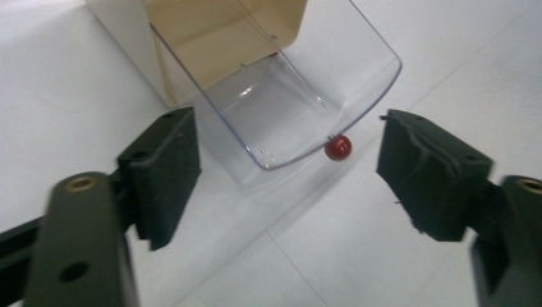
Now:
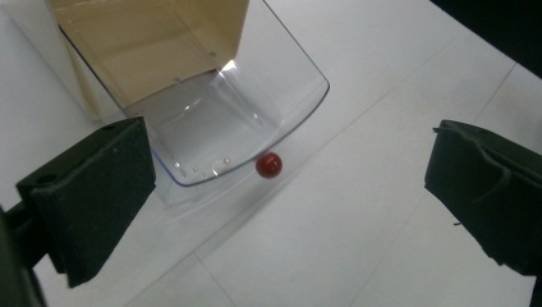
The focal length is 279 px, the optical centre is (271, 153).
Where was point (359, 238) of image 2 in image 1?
hidden
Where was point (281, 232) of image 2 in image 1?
[349, 214]
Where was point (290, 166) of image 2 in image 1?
[357, 148]
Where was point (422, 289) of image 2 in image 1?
hidden
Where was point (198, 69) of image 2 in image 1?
[261, 53]
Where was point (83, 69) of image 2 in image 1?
[168, 60]
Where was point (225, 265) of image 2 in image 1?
[296, 244]
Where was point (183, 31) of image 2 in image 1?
[244, 15]
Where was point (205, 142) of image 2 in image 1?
[270, 126]
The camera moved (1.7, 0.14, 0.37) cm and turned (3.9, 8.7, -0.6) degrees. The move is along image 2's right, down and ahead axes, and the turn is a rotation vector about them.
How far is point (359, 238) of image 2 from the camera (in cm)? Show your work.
Same point in image 1: hidden, so can't triangulate
Depth by eye ~ 20.5 cm
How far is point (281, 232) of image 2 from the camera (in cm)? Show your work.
Same point in image 1: (349, 214)
Lens distortion: small
Without the rotation = (349, 214) rotated by (-3.9, -8.7, 0.6) degrees = (305, 233)
Disparity in x = 305 - 281 = 24 px
Pixels from centre = 305 - 271 = 34 px
Depth = (focal length * move right - pixels from centre * move ahead) / disparity = (279 * 1.7 - 34 * 0.37) / 24 = (474.3 - 12.58) / 24 = 461.72 / 24 = 19.2 cm
